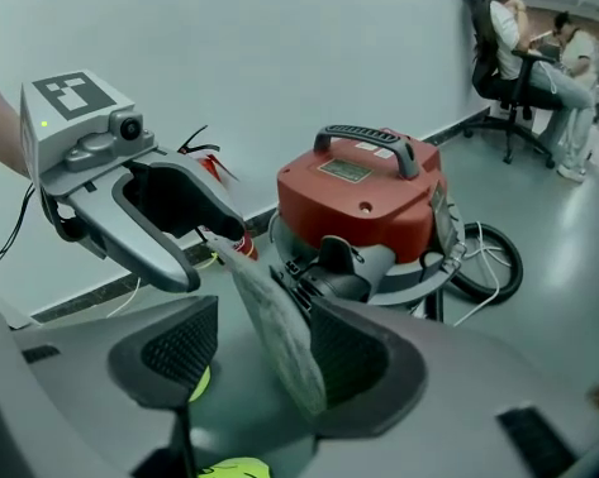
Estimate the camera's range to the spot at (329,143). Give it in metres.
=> Its depth is about 0.265m.
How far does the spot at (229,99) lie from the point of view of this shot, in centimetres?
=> Depth: 41.2cm.
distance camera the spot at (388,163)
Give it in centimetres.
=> 22.4cm, roughly.
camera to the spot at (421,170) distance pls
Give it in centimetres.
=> I'd say 20.6cm.
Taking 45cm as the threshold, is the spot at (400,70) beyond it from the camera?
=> Yes.
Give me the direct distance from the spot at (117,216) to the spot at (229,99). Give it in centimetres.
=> About 51.3cm apart.
